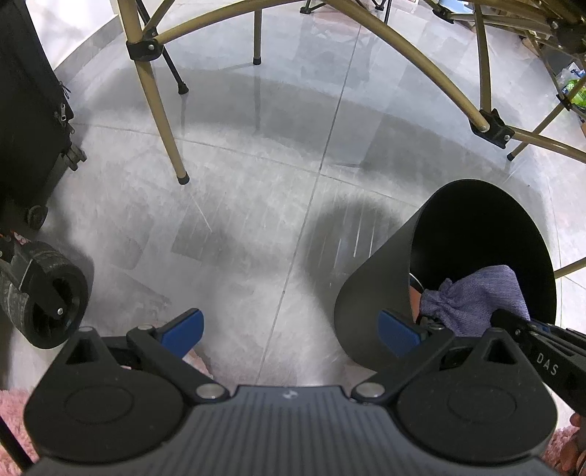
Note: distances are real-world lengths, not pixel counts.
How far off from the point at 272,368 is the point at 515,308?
35.6 cm

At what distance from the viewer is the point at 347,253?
18.94 inches

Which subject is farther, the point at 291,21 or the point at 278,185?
the point at 291,21

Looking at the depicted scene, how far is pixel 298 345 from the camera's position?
0.423 meters

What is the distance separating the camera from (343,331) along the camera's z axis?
384mm

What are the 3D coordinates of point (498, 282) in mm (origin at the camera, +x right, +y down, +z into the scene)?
(174, 31, 181)

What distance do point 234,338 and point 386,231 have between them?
33.5 centimetres

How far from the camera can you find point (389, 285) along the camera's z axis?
0.214m

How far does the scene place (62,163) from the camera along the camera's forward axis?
48.9 cm

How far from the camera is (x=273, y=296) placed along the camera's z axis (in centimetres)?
44.5

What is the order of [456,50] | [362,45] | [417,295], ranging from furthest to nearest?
[456,50] → [362,45] → [417,295]

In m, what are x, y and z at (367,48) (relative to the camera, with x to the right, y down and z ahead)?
(0.255, -0.661, 0.722)

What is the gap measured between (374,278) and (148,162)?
0.506 metres

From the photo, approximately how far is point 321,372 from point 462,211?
32.1 cm

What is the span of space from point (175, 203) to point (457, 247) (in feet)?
1.596

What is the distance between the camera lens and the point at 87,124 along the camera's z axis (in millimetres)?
536

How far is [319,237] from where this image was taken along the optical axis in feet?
1.593

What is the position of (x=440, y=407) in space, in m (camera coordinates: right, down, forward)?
(0.034, 0.037, 0.048)

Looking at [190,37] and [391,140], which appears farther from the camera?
[190,37]

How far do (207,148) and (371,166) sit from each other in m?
0.349

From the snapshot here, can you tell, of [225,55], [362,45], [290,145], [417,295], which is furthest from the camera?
[362,45]

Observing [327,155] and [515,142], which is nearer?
[327,155]

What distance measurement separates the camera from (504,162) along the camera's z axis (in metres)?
0.622
